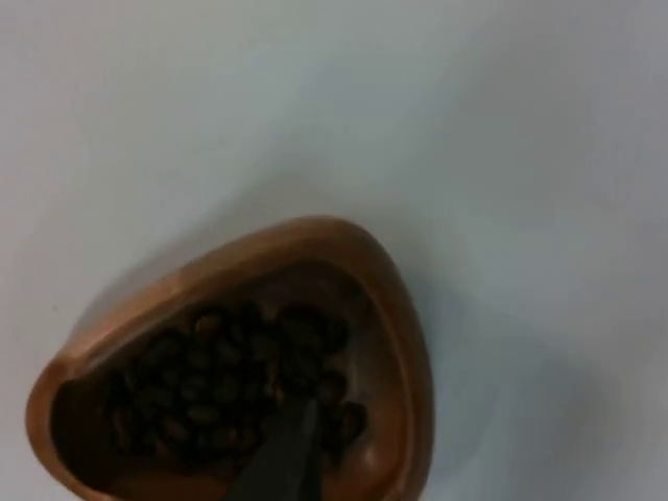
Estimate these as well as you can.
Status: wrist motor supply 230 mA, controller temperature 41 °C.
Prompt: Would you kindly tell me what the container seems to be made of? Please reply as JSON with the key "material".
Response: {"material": "wood"}

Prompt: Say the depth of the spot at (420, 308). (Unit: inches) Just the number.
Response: 6.9

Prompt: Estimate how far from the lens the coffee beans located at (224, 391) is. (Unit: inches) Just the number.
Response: 6.3

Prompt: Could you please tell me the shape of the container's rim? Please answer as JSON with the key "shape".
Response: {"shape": "rounded triangle"}

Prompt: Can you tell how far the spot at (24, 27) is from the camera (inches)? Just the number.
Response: 6.4

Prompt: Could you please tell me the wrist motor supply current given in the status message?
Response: The wrist motor supply current is 230 mA.

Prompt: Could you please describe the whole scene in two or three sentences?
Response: A brown container holding many small, dark, bean-like pieces sits on a plain, pale surface. A dark, blurry shape reaches in from the bottom edge over the contents, and soft shadows fall around the container. The rest of the surface in view is empty.

